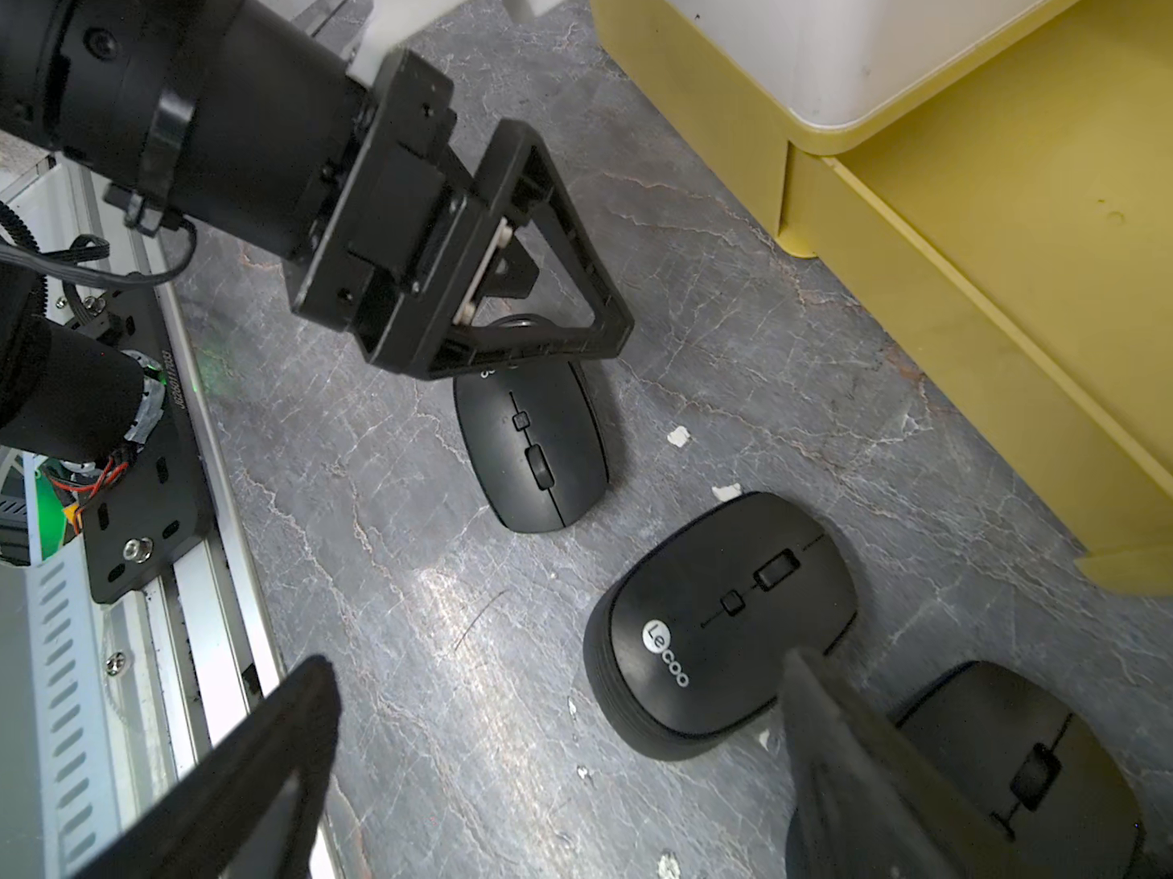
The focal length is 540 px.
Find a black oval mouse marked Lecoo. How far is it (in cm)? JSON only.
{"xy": [718, 623], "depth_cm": 17.6}
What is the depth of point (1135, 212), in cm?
20.9
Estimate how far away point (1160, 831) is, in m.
0.152
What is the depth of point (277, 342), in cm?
32.3
